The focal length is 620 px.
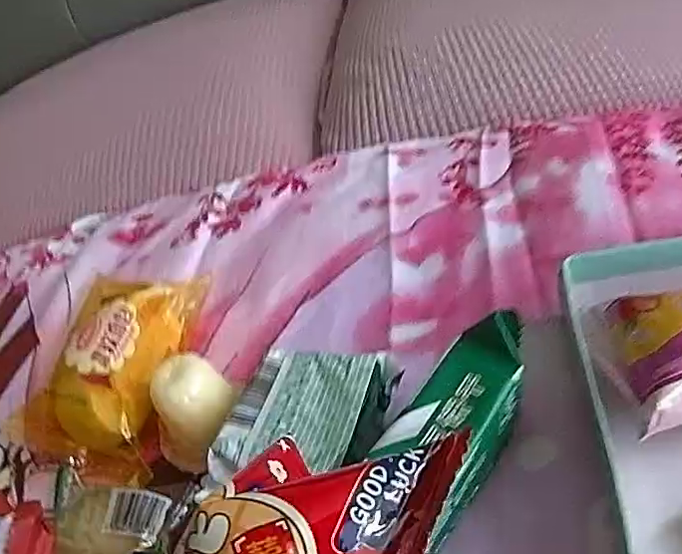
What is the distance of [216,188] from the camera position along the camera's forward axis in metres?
0.396

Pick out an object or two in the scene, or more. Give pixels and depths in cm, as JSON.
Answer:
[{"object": "bench", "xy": [544, 502], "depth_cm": 18.6}, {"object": "tray", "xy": [584, 303], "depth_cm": 21.5}]

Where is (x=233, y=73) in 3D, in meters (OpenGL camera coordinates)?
(-0.103, 0.212, -0.599)

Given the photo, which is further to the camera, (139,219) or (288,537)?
(139,219)

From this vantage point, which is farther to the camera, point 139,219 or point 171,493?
point 139,219

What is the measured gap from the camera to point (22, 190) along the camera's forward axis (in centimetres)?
55.4

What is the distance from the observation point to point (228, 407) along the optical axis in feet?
0.780

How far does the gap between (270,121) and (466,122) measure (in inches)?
7.35

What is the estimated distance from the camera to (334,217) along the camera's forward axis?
331 mm

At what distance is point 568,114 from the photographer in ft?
1.183

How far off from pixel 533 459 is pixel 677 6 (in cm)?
41.6

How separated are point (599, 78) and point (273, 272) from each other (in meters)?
0.258

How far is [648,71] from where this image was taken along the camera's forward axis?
14.45 inches

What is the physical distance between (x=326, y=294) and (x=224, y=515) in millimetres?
189

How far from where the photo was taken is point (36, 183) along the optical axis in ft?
1.813

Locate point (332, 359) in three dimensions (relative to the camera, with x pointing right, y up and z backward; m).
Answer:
(-0.003, -0.031, -0.230)

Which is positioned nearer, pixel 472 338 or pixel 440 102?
pixel 472 338

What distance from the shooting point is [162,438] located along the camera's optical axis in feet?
0.819
